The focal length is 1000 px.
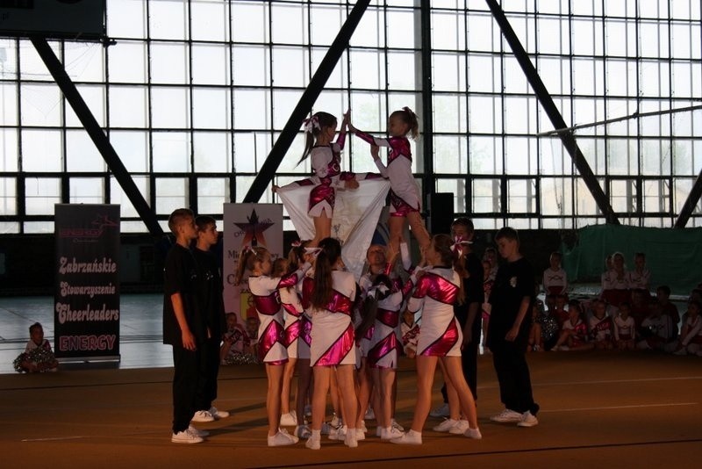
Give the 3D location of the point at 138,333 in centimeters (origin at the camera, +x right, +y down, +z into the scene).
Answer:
(-364, 169, 1705)

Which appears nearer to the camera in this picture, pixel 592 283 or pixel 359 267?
pixel 359 267

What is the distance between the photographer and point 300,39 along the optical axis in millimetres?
30500

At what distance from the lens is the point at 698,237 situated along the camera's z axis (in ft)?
57.7

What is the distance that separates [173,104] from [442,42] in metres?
8.82

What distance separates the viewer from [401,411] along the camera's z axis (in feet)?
29.4

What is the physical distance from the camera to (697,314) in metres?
12.8

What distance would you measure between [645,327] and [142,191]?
18799 millimetres

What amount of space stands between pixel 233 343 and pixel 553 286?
16.4 feet

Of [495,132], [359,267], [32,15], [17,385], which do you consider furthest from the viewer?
[495,132]

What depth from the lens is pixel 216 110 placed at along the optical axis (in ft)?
97.5

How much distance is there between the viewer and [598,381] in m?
10.7

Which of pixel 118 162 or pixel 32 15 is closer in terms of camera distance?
pixel 32 15

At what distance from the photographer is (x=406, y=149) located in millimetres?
8461

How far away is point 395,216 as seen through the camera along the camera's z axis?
8.48 meters

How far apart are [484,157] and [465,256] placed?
24.4 m

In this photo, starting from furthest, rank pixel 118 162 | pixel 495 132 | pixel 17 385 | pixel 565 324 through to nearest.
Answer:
pixel 495 132
pixel 118 162
pixel 565 324
pixel 17 385

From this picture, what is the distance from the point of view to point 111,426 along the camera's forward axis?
26.9ft

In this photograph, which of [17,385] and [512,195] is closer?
[17,385]

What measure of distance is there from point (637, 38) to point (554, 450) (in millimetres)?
29068

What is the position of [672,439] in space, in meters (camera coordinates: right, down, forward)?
(2.36, 1.51, 7.32)

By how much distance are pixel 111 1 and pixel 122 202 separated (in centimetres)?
582

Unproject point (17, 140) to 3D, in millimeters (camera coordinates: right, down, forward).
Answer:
(-9462, -2648, 28250)
